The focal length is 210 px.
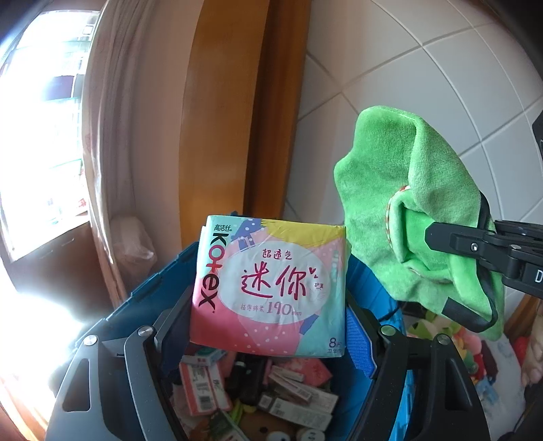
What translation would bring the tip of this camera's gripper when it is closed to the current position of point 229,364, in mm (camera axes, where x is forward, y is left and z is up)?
(250, 83, -250)

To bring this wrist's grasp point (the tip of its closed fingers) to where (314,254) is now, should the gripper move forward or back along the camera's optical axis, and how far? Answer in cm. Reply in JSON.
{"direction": "back", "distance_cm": 2.5}

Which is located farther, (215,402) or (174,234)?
(174,234)

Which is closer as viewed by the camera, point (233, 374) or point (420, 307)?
point (233, 374)

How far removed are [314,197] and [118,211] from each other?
46.11 inches

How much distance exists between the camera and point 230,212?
752 mm

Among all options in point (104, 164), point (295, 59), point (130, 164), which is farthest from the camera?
point (130, 164)

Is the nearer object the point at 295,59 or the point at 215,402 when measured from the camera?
the point at 215,402

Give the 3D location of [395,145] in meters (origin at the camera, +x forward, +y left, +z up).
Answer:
(0.112, -0.084, 0.057)

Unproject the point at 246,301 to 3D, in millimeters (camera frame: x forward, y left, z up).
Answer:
(96, 10, -34)

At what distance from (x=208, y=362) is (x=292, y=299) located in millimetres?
333

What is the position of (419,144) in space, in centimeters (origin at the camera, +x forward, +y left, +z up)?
(8.7, -8.5, 4.9)

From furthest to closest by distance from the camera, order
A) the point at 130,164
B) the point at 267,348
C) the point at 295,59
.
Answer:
the point at 130,164 > the point at 295,59 > the point at 267,348

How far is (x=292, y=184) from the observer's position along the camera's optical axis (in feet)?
2.59

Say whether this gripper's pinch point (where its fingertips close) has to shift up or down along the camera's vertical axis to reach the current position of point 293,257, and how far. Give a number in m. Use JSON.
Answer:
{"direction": "up", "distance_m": 0.022}

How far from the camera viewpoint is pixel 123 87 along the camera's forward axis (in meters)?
0.77

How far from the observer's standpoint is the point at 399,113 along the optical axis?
0.09 meters

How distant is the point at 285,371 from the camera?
0.38m

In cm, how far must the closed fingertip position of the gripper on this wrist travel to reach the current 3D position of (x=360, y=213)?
13.0

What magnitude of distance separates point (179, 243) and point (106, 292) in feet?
2.39

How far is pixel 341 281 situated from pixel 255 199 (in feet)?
2.21

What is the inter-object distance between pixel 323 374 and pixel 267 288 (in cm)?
41.6

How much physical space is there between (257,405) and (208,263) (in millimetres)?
360

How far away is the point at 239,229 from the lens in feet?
0.36

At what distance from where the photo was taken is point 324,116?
0.65 m

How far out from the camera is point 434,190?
0.09m

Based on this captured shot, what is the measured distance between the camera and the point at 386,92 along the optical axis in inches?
20.75
